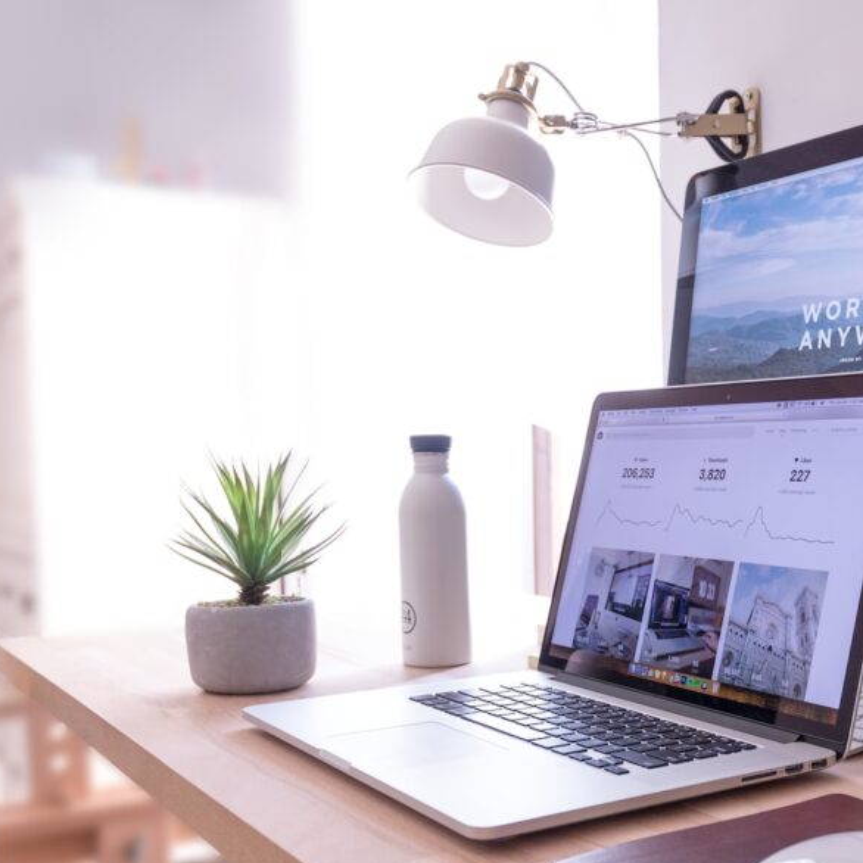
> From where this photo was taken, how far away is the macbook pro laptop at (x=669, y=617)? Reply in plain English.
The depth at the macbook pro laptop at (x=669, y=617) is 1.015 m.
> I'd like the distance from the camera to the laptop keyboard at (x=583, y=728). Reply in plain English.
The range from the camera to the laptop keyboard at (x=583, y=728) is 0.936 m.
